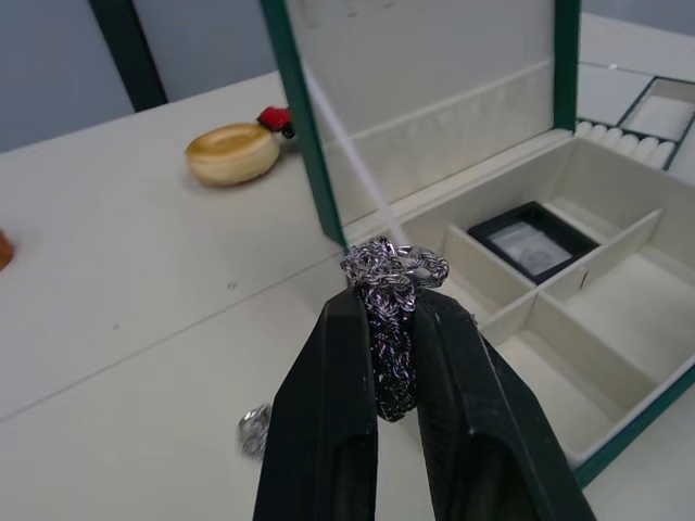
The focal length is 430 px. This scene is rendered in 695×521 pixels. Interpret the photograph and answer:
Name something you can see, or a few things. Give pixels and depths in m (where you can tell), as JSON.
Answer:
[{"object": "tray", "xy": [662, 114], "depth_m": 0.468}, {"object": "silvery chain", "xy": [393, 269]}]

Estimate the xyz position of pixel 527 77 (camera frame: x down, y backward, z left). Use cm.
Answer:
(-13.7, -32.3, -13.6)

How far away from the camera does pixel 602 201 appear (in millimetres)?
340

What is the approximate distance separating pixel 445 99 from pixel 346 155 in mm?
85

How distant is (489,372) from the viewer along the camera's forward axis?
6.6 centimetres

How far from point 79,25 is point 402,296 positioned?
3.604 ft

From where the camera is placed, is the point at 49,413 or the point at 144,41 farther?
the point at 144,41

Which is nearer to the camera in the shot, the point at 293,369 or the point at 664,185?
the point at 293,369

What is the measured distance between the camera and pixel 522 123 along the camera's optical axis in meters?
0.34

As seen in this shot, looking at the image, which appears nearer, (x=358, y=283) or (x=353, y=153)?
(x=358, y=283)

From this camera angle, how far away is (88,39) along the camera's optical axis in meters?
0.91

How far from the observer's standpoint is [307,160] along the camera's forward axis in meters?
0.25

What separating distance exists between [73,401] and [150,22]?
995 mm

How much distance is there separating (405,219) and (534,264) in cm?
10.4

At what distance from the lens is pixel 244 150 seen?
413mm

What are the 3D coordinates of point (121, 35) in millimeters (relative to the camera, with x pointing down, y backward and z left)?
(-480, -921, 484)

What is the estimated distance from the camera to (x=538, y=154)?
1.060 feet

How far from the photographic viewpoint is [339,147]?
10.34 inches
